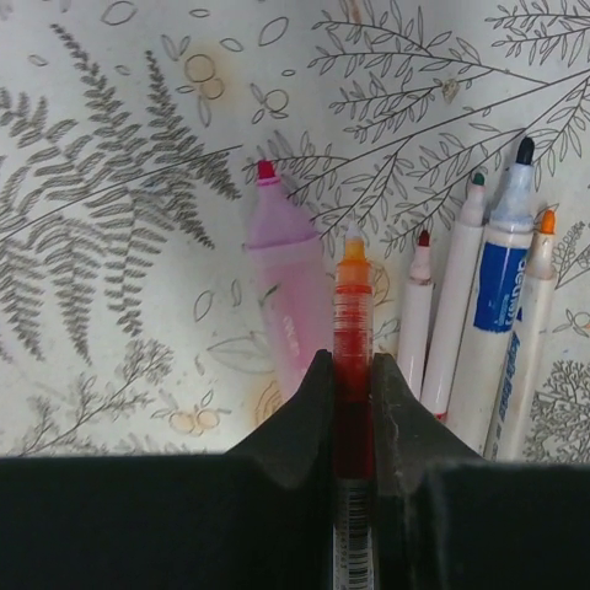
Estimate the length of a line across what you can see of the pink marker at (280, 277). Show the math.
True size ≈ 2.5 cm
Opposite edges: (253, 285), (327, 266)
Size in the image = √((327 − 253)² + (285 − 266)²) = 76 px
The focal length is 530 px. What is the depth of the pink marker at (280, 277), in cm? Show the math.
Distance = focal length × true size ÷ size in the image = 530 × 2.5 ÷ 76 = 17.4 cm
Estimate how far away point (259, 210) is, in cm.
16.4
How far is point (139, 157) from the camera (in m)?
0.17
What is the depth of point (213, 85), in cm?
15.8
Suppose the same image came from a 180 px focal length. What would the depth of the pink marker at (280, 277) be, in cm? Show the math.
Distance = focal length × true size ÷ size in the image = 180 × 2.5 ÷ 76 = 5.9 cm
